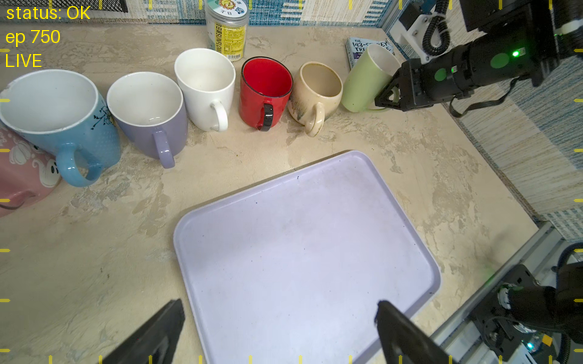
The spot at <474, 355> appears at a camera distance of 32.5 centimetres.
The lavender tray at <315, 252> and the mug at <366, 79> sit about 30.3 centimetres from each other.
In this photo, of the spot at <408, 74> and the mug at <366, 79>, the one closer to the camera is the spot at <408, 74>.
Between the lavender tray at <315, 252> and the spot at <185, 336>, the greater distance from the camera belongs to the lavender tray at <315, 252>.
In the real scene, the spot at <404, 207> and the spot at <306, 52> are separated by 43.2 centimetres, point to point.
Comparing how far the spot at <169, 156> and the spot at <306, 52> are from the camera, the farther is the spot at <306, 52>.
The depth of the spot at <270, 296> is 28.1 centimetres.
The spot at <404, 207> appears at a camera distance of 41.1 centimetres.
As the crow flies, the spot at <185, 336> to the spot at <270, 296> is 10.9 centimetres.
